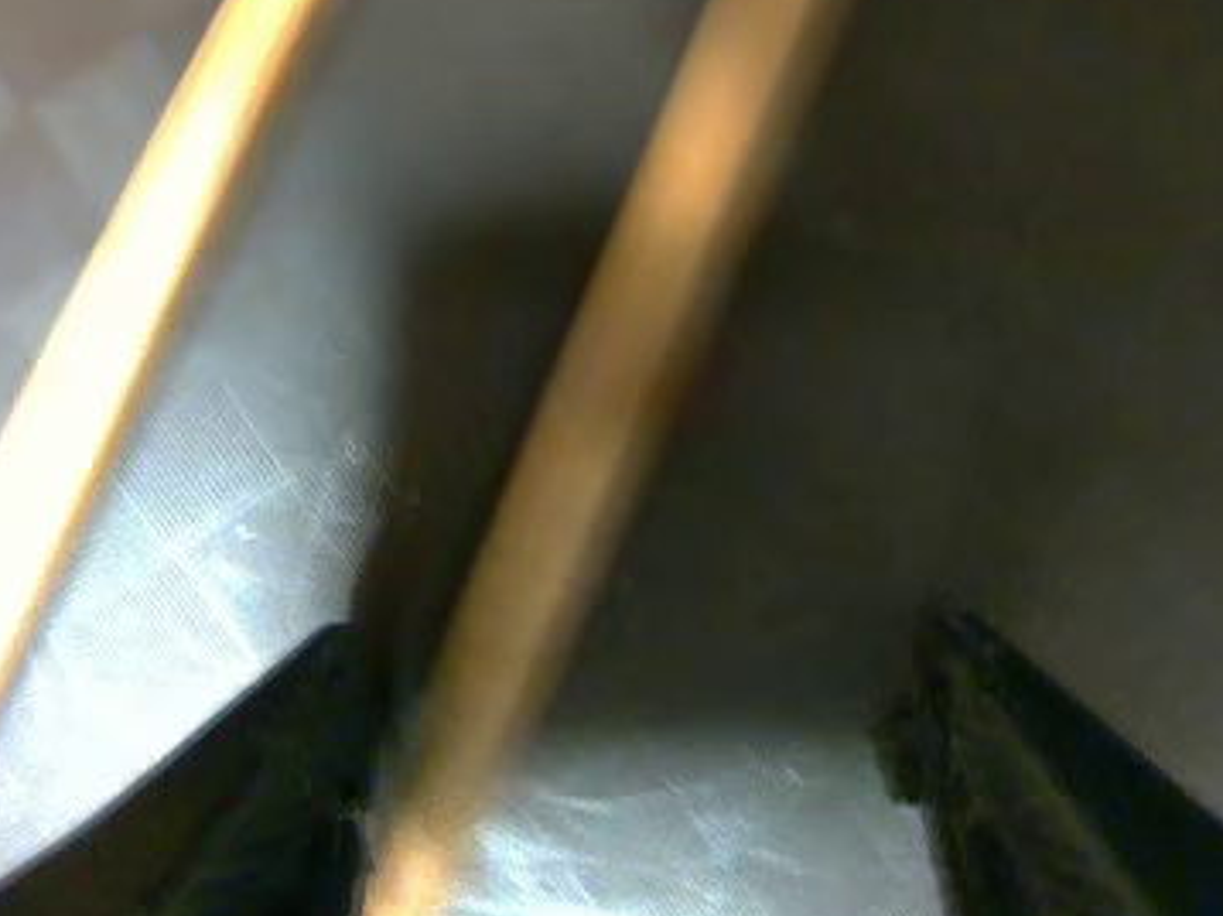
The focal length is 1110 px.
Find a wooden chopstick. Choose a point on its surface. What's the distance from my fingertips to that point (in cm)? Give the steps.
Where the fingertips would meet: pixel (626, 719), depth ≈ 9.5 cm
Wooden chopstick: pixel (712, 165), depth ≈ 9.2 cm
Ahead = object depth − fingertip depth = 9.2 − 9.5 = -0.3 cm
Right of the fingertips ≈ 0.7 cm
Down from the fingertips ≈ -4.7 cm
Straight-line distance = √(ahead² + right² + down²) = √((-0.3)² + 0.7² + (-4.7)²) = 4.8 cm
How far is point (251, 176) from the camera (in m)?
0.09
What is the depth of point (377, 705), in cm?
9.5
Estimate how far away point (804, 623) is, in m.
0.10
